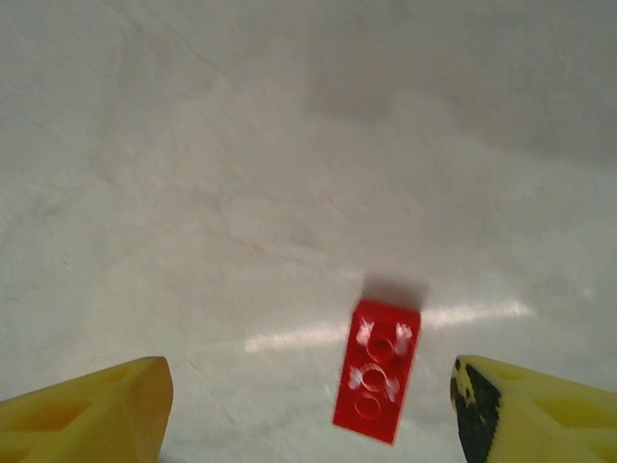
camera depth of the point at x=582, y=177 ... 15.8 centimetres
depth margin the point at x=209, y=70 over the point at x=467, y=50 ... 3.8 centimetres
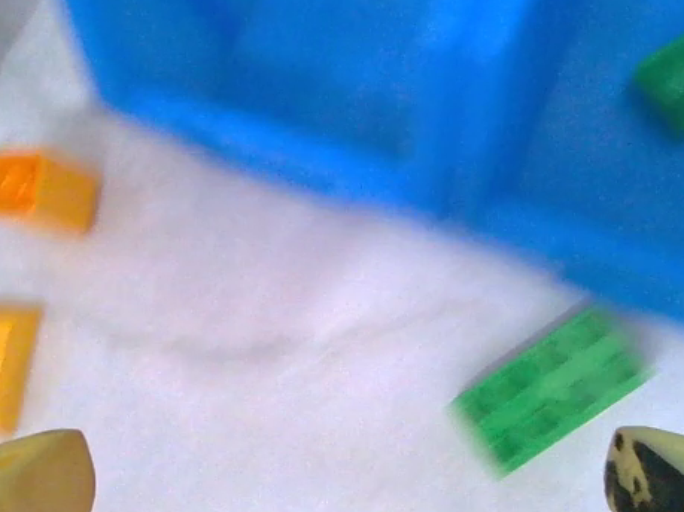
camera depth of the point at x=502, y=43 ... 15.0 centimetres
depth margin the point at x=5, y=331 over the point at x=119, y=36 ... 4.1 centimetres
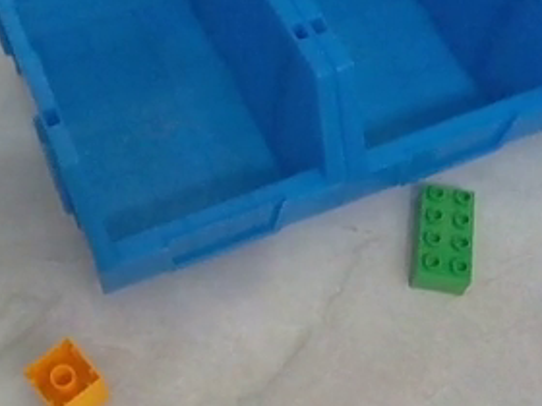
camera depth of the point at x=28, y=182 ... 49.6 centimetres
